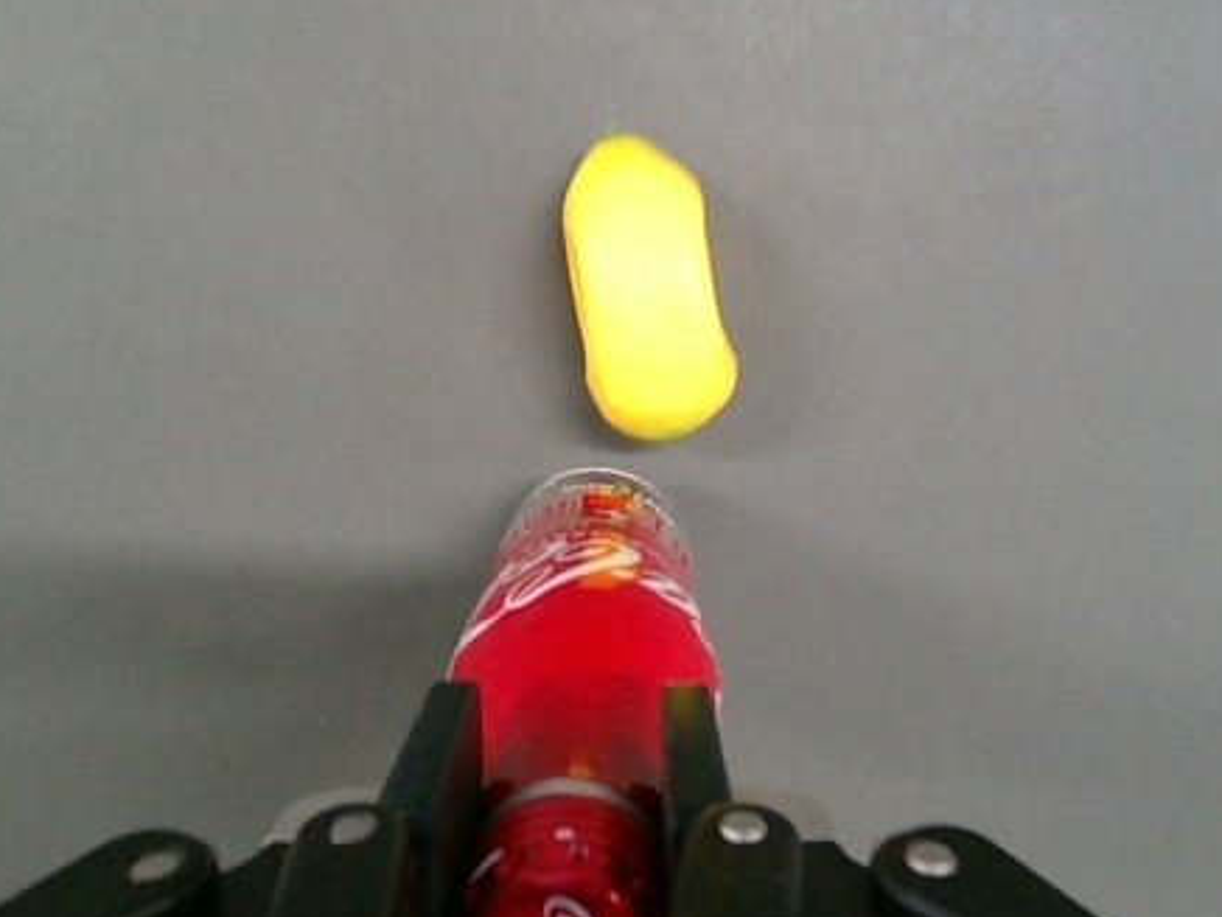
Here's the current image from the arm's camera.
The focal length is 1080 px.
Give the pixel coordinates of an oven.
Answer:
I don't see the oven anywhere in the frame.
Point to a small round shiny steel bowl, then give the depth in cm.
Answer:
I can't find the small round shiny steel bowl in this picture.
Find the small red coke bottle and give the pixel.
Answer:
x=578, y=668
